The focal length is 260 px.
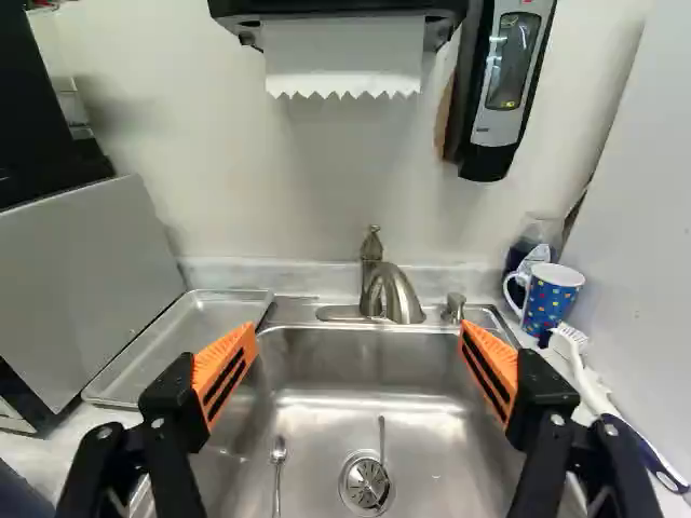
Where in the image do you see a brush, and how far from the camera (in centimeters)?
(595, 394), 41.2 centimeters

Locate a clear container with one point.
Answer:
(538,235)

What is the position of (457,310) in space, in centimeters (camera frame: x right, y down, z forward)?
(23.2, 9.3, 58.7)

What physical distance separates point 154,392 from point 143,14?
2.229ft

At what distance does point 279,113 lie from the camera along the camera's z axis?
0.515 m

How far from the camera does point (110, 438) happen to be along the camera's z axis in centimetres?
9.7

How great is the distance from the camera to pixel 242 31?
329 millimetres

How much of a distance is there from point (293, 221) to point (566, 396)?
0.599m

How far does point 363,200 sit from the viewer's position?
596mm

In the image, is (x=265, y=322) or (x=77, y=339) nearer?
(x=77, y=339)

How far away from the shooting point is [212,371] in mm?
128

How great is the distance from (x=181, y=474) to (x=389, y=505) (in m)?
0.558

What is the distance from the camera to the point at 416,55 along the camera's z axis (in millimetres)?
311

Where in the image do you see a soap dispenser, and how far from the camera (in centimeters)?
[507,81], 39.0 centimeters

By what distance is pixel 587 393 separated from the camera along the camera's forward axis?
41.8 centimetres

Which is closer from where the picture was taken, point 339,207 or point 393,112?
point 393,112

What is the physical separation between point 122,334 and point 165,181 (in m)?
0.343

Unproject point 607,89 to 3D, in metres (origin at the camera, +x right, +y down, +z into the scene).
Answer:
(0.453, -0.325, 0.444)

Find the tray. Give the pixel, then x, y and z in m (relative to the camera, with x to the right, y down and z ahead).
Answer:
(183,339), at (-0.375, 0.152, 0.556)

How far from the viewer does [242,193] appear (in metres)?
0.598

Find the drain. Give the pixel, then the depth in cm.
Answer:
[367,481], 51.3 cm

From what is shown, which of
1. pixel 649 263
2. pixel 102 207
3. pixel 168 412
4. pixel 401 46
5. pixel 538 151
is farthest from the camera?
pixel 538 151

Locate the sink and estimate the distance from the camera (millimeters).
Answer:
(371,378), 631 millimeters
